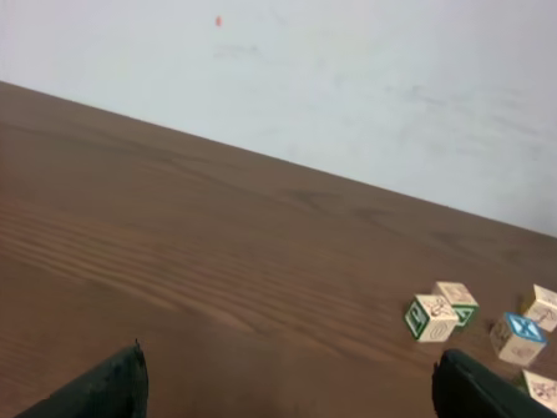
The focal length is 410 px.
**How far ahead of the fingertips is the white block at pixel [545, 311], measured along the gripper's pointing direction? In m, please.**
0.248m

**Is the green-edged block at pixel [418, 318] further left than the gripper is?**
no

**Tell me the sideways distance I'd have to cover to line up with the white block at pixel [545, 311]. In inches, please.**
right by 9.8in

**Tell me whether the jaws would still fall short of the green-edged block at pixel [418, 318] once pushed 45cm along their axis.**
no

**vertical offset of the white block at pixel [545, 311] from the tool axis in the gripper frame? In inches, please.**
down by 7.0in

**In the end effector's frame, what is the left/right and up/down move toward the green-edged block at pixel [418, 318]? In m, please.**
right by 0.109m, down by 0.155m

